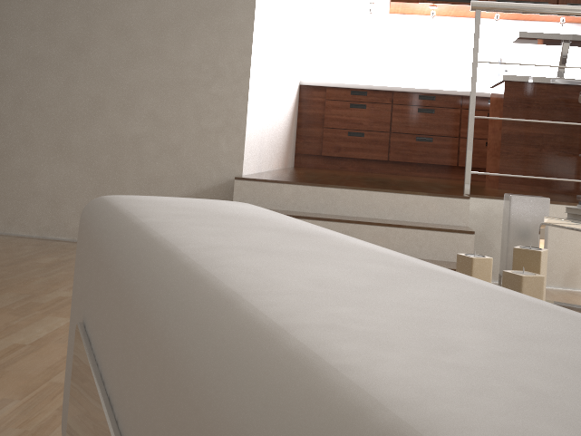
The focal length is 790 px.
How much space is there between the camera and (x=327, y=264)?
1.14 feet

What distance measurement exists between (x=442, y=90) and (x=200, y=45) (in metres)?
3.34

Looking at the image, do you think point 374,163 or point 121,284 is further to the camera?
point 374,163

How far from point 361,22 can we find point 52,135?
4.18 metres

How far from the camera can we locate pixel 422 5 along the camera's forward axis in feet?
23.8

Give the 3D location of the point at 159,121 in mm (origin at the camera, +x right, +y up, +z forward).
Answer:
(-737, 544, 4433)

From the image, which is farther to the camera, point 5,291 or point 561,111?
point 561,111

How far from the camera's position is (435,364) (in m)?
0.20

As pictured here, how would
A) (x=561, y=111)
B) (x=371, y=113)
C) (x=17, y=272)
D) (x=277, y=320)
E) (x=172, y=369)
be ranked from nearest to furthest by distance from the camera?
(x=277, y=320) → (x=172, y=369) → (x=17, y=272) → (x=561, y=111) → (x=371, y=113)

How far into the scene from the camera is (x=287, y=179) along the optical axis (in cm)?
443

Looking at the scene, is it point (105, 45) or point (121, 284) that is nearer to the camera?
point (121, 284)

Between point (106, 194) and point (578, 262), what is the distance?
8.46ft

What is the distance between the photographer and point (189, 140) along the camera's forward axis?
4.43 meters

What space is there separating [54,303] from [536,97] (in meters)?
3.76

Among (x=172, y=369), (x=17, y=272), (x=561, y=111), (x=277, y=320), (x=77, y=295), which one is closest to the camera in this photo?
(x=277, y=320)

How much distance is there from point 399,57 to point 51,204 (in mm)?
4354

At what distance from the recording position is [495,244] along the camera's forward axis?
4306 mm

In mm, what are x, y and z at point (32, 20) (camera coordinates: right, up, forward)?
(-1505, 1140, 4461)

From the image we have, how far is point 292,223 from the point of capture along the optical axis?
524mm

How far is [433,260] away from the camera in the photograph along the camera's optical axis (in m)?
3.83

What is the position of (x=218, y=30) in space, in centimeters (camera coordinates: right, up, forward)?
(-40, 105, 436)

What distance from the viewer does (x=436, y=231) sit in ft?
12.6

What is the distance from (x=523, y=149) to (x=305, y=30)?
277 centimetres
